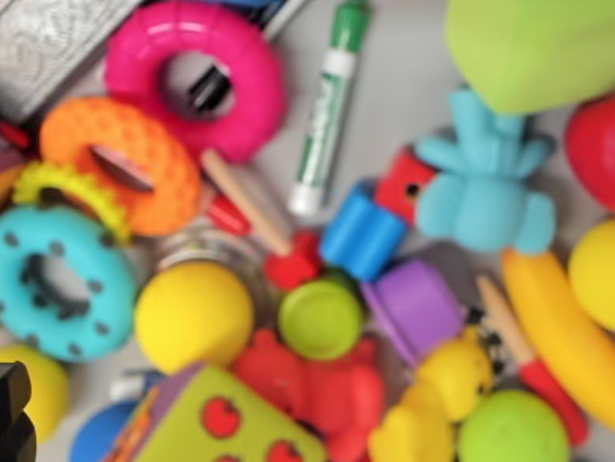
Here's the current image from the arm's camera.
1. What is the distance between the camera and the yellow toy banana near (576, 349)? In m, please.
0.436 meters
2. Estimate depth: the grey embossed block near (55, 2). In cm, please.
41.4 centimeters
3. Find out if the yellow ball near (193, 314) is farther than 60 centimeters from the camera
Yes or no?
no
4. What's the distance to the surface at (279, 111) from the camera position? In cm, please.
42.3 centimeters
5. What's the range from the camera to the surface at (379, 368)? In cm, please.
48.3 centimeters
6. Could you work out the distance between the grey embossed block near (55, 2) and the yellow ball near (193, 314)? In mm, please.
176 millimeters
